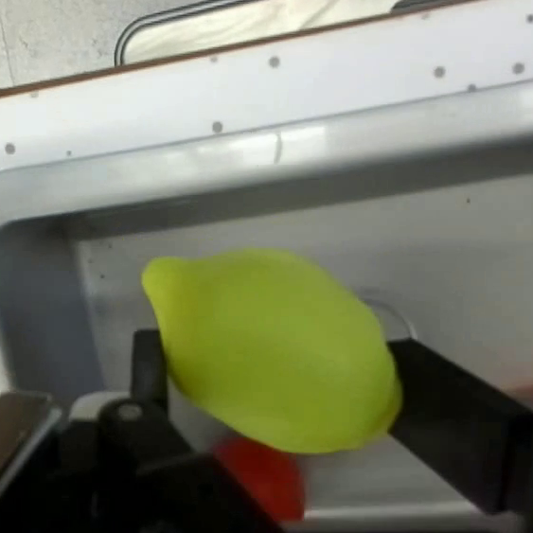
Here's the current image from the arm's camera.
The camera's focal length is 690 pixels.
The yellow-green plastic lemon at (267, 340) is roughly 1.9 inches across.
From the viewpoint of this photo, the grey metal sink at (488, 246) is 9.7 inches away.
